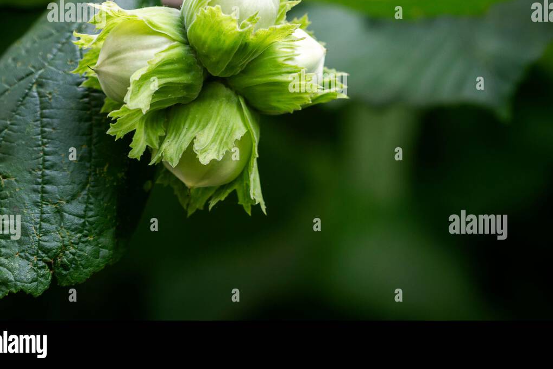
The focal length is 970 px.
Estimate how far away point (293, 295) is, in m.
0.375
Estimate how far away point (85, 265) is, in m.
0.197
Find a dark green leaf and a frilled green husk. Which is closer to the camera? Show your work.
Dark green leaf: at (456, 40), depth ≈ 31.8 cm
Frilled green husk: at (211, 145), depth ≈ 18.5 cm
Compare the depths: 18.5 < 31.8
Closer: frilled green husk
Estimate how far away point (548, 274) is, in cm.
36.5
